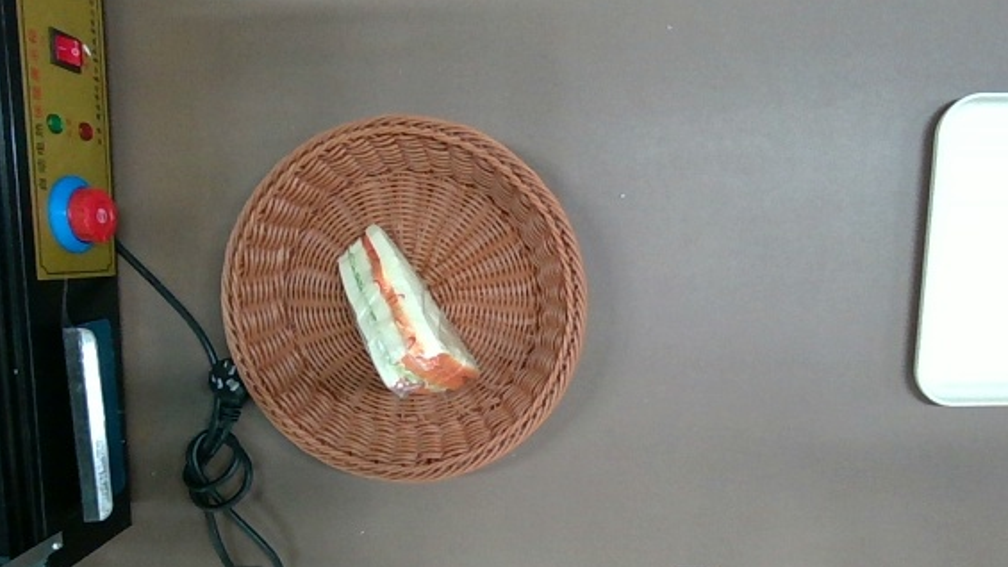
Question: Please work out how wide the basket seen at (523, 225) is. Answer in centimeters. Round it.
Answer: Maybe 29 centimeters.

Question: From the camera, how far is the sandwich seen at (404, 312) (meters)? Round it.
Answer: I'd estimate 0.51 meters.

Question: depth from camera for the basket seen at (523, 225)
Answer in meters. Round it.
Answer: Approximately 0.57 meters.

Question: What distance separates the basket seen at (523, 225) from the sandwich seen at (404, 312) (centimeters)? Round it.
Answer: Just about 13 centimeters.

